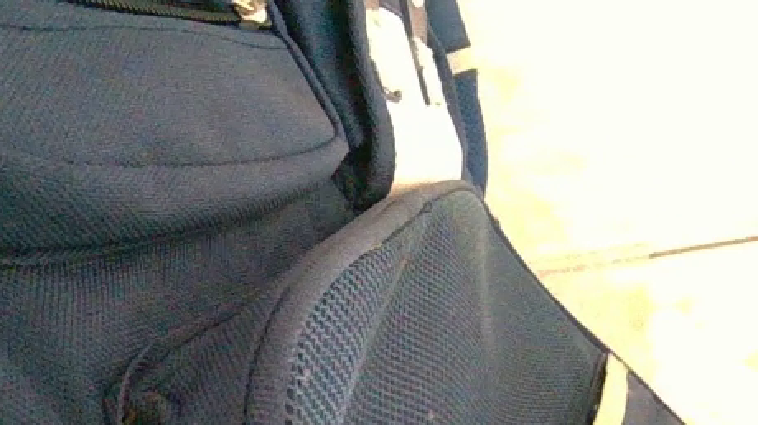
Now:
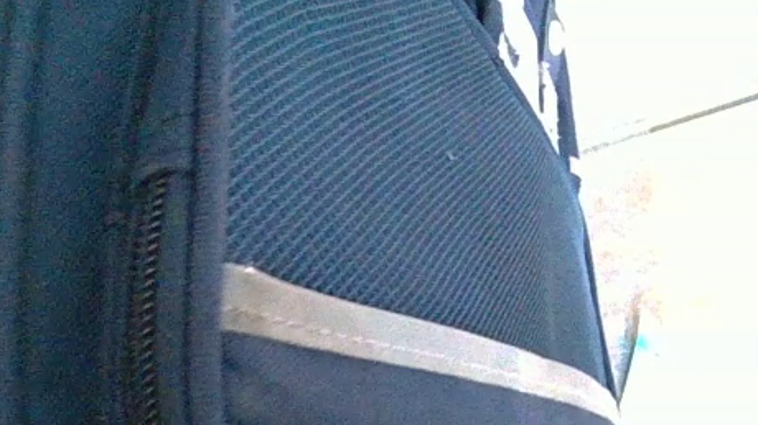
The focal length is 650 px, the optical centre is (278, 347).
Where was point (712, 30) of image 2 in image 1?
[710, 177]
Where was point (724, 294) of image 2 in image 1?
[710, 423]
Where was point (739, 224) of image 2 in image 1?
[728, 357]
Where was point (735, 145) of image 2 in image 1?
[728, 280]
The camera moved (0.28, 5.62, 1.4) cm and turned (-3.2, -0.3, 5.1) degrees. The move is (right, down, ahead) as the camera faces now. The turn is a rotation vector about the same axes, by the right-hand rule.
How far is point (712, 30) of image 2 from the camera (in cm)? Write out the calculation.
In image 1: (710, 177)
Lens distortion: small
With the camera's turn undone = (710, 177) rotated by (3.2, 0.3, -5.1) degrees = (704, 98)
Disparity in y = 98 - 30 = 68 px
Pixels from centre = 98 - 347 = -249 px
Depth = (focal length · move down - pixels from centre · move ahead) / disparity = (650 · 5.62 - (-249) · 1.4) / 68 = (3653 - (-348.6)) / 68 = 4001.6 / 68 = 58.8 cm
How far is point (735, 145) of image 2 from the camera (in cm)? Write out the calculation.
In image 1: (728, 280)
Lens distortion: small
With the camera's turn undone = (728, 280) rotated by (3.2, 0.3, -5.1) degrees = (728, 202)
Disparity in y = 202 - 145 = 57 px
Pixels from centre = 202 - 347 = -145 px
Depth = (focal length · move down - pixels from centre · move ahead) / disparity = (650 · 5.62 - (-145) · 1.4) / 57 = (3653 - (-203)) / 57 = 3856 / 57 = 67.6 cm
